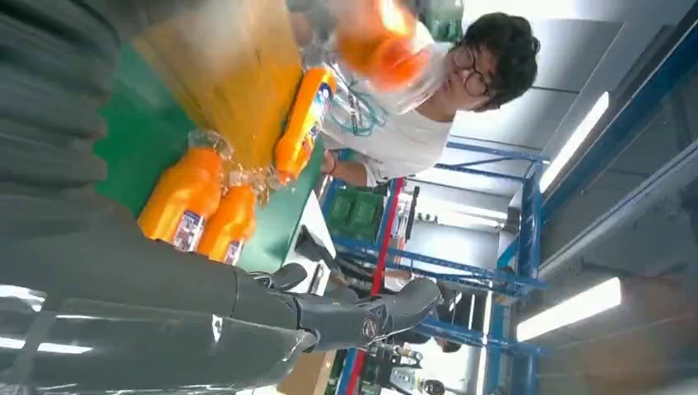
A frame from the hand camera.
What is the distance between the camera and point <176, 222>? Use inches. Answer: 16
Please tell me the depth of point <162, 222> as seen from the camera. Use inches. Answer: 16
Depth check: is point <160, 211> in front of point <295, 143> from the camera's point of view? Answer: yes
please estimate depth for point <175, 182>
Use inches. Answer: 17
how far apart point <295, 143> and point <160, 211>
Use inches. Answer: 14
Point <239, 259> is how far from point <176, 222>? Use inches. Answer: 12
What's the straight distance from point <162, 222> over to point <175, 182>? Use inches. Answer: 2
Looking at this photo, what's the depth of point <239, 259>? Use inches. Answer: 27
